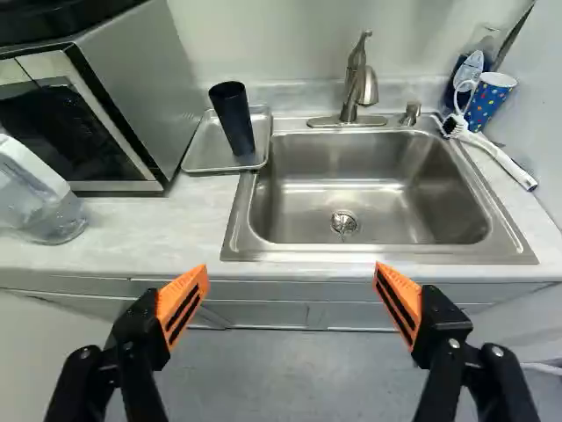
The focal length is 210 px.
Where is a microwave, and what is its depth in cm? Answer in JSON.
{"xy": [104, 100], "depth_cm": 34.4}
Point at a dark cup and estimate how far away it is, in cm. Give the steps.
Position in the image: (234, 119)
Endpoints: (221, 122), (250, 114)
Span in pixels = sqrt((250 - 221)**2 + (122 - 114)**2) = 30 px
True span ~ 7.4 cm
Distance from the camera = focal length * true span / span in pixels = 210 * 7.4 / 30 = 51.8 cm
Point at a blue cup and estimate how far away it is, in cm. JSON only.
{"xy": [494, 87], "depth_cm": 51.7}
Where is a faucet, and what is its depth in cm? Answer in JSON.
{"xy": [362, 87], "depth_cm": 42.9}
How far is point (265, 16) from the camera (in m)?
0.561
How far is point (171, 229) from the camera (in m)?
0.480
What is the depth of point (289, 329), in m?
1.046
